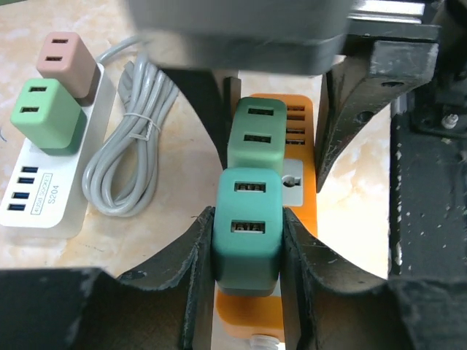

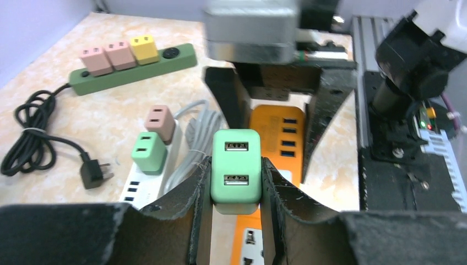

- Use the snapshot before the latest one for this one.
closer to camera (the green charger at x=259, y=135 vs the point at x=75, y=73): The green charger at x=259, y=135
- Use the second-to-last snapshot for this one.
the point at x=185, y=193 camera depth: 28 cm
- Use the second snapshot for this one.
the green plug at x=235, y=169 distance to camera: 12 cm
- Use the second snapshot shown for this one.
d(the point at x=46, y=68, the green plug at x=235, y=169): 61 cm
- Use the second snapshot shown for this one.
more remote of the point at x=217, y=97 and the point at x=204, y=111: The point at x=204, y=111
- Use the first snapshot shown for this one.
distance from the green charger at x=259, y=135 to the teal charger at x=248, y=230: 5 cm
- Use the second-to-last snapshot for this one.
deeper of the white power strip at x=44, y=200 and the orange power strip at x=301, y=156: The white power strip
